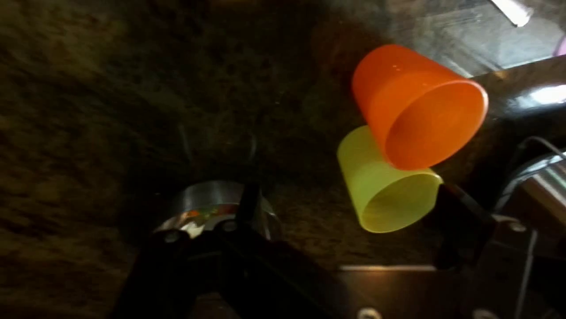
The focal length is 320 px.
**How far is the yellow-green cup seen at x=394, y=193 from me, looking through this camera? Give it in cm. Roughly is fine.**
I'd say 31 cm.

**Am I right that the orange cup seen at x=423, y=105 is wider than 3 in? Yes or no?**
yes

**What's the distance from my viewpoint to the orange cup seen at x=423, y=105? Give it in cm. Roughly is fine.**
27 cm.

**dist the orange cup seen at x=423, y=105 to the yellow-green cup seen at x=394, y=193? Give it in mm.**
Around 88 mm.

